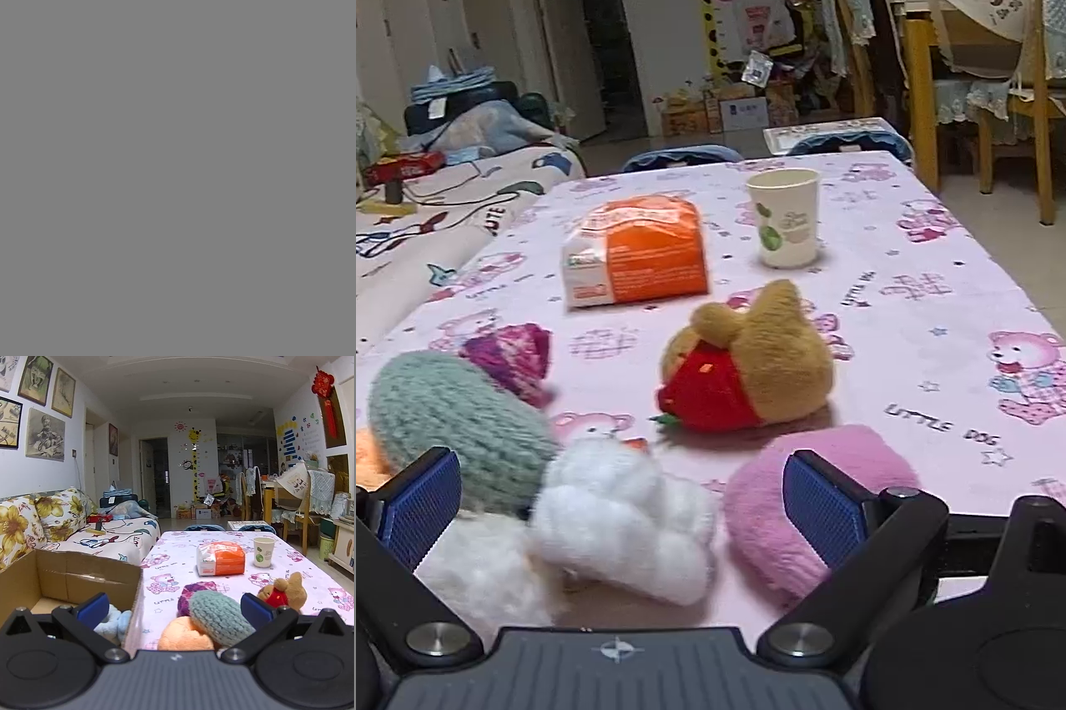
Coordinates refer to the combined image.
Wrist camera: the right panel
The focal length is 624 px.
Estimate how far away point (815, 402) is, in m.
0.29
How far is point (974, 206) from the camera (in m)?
1.67
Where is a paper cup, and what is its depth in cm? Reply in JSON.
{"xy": [784, 219], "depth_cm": 47.6}
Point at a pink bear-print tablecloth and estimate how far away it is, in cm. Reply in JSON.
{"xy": [951, 315], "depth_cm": 37.2}
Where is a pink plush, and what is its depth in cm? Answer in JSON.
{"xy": [758, 504], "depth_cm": 21.1}
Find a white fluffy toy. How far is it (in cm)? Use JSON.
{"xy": [626, 520], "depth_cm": 18.8}
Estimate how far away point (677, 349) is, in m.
0.31
